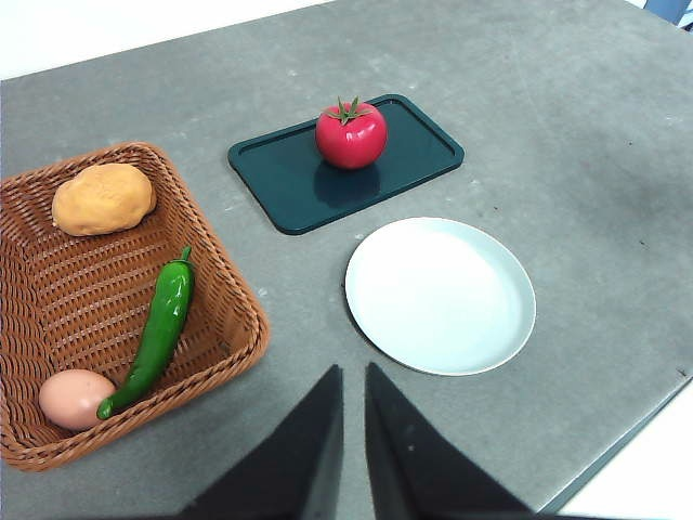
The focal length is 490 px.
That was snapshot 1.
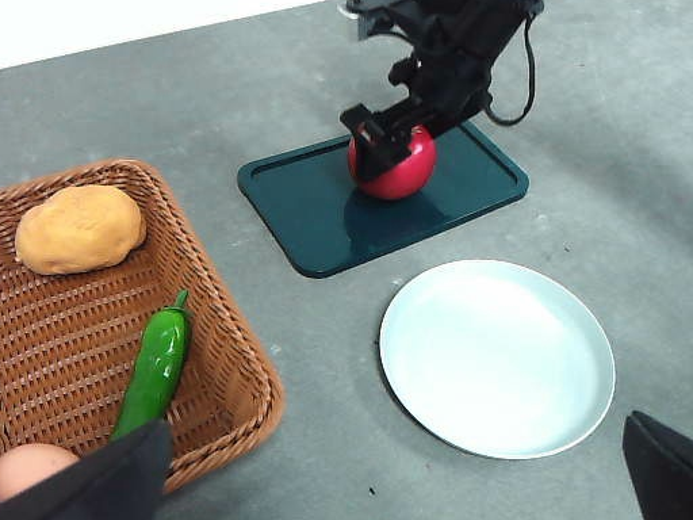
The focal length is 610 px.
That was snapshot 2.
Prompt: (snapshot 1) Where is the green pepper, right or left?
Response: left

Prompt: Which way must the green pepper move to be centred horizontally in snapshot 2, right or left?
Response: right

